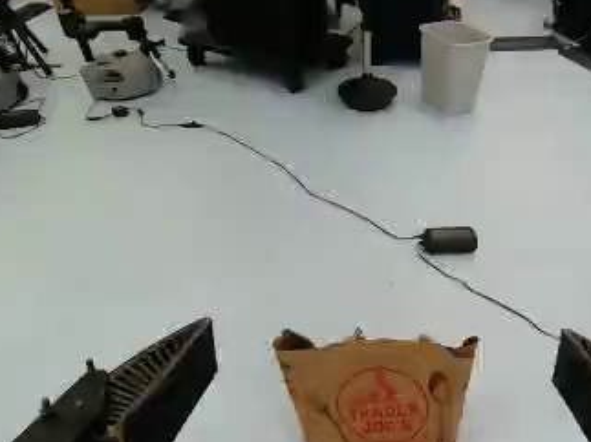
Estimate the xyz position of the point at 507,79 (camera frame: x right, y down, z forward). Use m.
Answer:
(1.299, -0.881, 2.530)

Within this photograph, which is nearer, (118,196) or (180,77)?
(118,196)

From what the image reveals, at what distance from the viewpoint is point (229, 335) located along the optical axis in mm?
1249

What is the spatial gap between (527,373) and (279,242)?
2.907 feet

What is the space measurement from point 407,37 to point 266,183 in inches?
62.90

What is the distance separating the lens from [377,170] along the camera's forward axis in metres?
1.833

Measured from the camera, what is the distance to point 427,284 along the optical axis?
1.309 meters

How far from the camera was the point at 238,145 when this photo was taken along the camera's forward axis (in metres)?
2.098

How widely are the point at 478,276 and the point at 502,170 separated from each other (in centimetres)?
67.1

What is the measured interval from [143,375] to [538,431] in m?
1.058

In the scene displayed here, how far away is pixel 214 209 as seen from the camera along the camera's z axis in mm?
1728

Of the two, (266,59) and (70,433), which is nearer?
(70,433)

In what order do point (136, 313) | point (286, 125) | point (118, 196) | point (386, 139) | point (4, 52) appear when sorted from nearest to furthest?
point (136, 313) < point (118, 196) < point (386, 139) < point (286, 125) < point (4, 52)

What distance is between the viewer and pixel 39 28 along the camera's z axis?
150.91 inches

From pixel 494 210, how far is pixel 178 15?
3.368 meters

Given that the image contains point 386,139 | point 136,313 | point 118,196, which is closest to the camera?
point 136,313

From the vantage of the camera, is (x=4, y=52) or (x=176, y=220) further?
(x=4, y=52)

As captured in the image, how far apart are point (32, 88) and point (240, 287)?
83.70 inches

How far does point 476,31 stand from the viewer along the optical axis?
2.097 meters

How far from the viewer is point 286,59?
2498mm

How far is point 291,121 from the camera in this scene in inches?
88.80

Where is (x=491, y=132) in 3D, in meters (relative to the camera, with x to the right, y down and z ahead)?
(0.952, -0.439, 2.019)

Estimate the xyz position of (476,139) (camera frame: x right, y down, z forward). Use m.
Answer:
(0.856, -0.391, 1.974)
